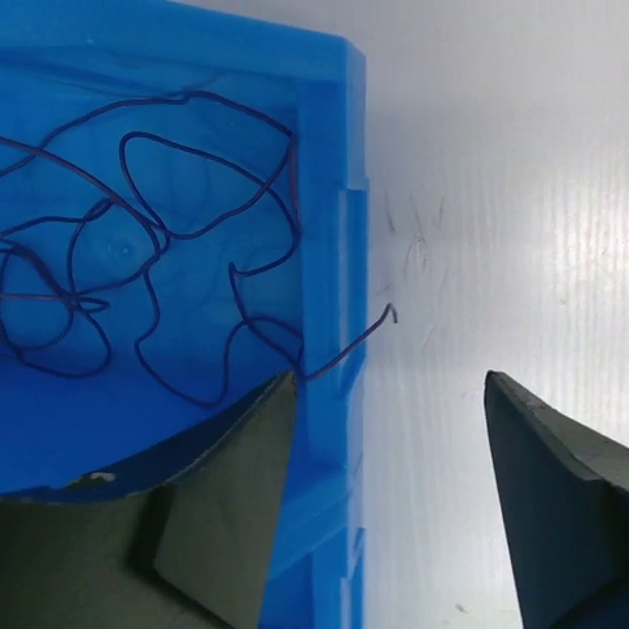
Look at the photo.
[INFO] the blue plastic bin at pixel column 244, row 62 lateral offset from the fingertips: Left by 3.7 cm
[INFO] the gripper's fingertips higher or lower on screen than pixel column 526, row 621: Higher
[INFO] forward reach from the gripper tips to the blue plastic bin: 6.1 cm
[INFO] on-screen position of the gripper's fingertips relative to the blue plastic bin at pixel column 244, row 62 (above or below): Below
